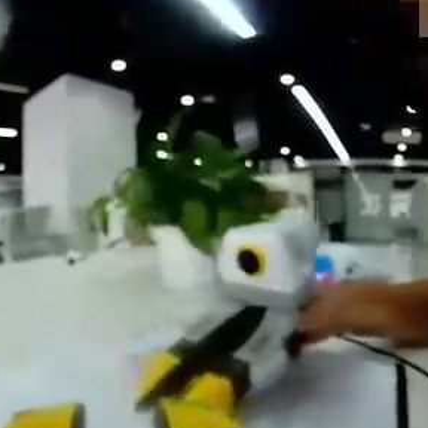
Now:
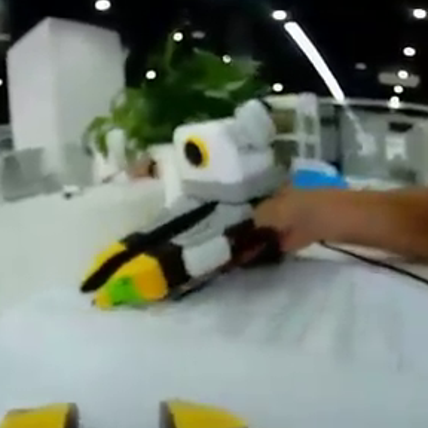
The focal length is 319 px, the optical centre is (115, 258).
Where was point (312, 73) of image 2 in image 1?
[318, 136]
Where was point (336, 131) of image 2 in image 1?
[341, 192]
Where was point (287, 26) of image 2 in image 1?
[294, 89]
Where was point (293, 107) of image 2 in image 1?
[287, 188]
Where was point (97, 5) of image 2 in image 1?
[113, 65]
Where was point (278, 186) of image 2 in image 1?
moved
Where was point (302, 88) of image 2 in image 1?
[308, 151]
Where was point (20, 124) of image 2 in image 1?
[31, 178]
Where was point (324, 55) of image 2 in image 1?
[330, 117]
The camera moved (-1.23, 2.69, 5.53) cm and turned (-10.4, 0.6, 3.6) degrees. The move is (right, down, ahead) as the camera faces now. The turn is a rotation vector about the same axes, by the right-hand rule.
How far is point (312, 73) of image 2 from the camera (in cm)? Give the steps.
Match in image 1: (318, 136)
Lens distortion: too large to triangulate
Estimated depth: about 380.9 cm
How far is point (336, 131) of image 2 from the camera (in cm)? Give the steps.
Match in image 1: (341, 192)
Lens distortion: too large to triangulate
Estimated depth: about 416.4 cm
